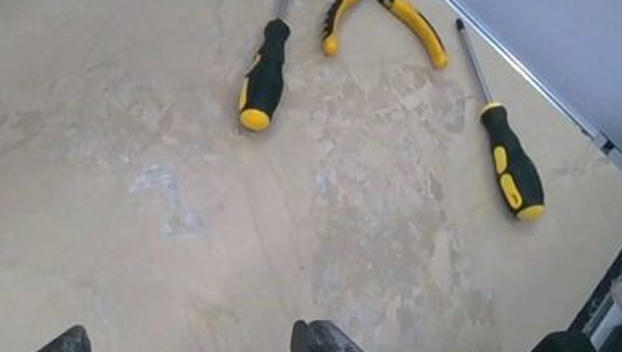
Range to the spot at (387,31)? I need it in meters. Answer in a sentence. -> It's 0.608 meters away.
What's the camera's distance to the spot at (444,123)? I need it in meters. Tell me briefly. -> Somewhere near 0.582 meters.
Please compare the spot at (210,249) and the spot at (326,137) and say which is nearer to the camera. Tell me briefly. -> Should be the spot at (210,249).
The spot at (618,78) is further than the spot at (108,172) by how much? I need it in meters. Tell me briefly. -> Approximately 0.212 meters.
Give me the depth of the spot at (193,155). I need it in meters. Answer in a sentence. -> That's 0.477 meters.
Length of the straight line joining the spot at (108,172) and the spot at (444,123)? I need it in meters. Answer in a sentence. -> It's about 0.282 meters.
